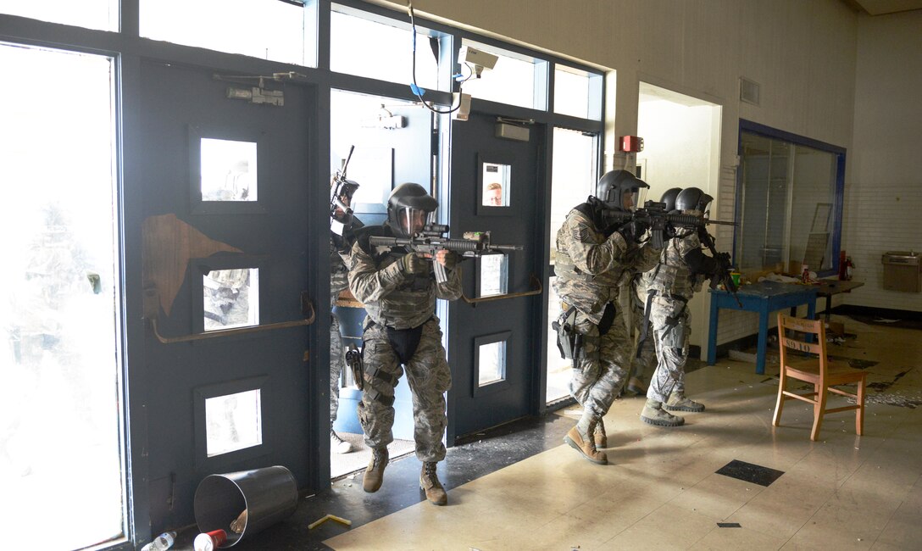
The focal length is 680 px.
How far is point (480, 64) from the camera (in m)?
4.23
